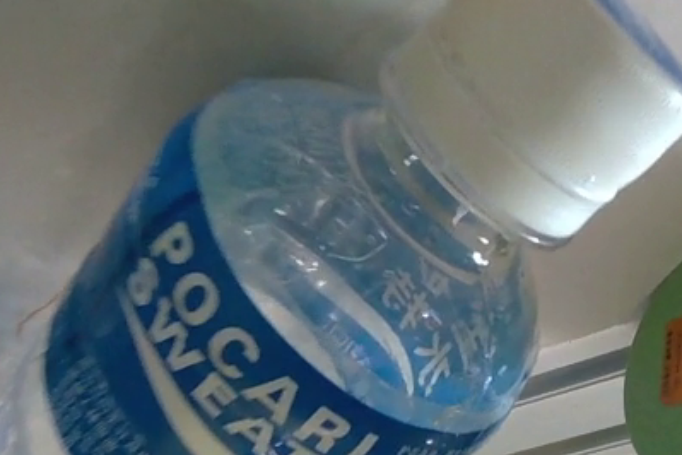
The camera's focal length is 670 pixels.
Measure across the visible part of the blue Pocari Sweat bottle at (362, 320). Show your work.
Physical span: about 5.3 cm
Edges: (160, 154), (495, 429)
Span in pixels = sqrt((495 - 160)^2 + (429 - 154)^2) = 433 px
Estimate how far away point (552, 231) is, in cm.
7.5
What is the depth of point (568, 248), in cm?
13.4
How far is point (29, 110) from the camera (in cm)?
11.8
